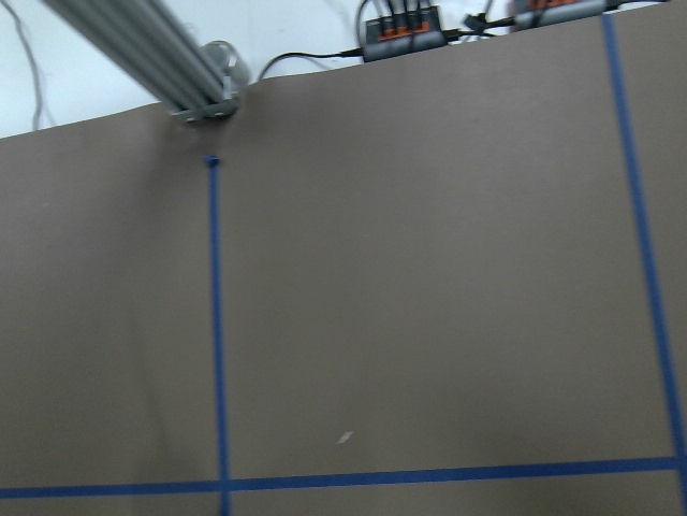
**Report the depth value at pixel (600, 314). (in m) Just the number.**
0.422

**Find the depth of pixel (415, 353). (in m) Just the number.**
0.449

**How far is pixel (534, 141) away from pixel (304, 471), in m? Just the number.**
0.369

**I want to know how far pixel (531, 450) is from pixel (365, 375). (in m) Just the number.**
0.153

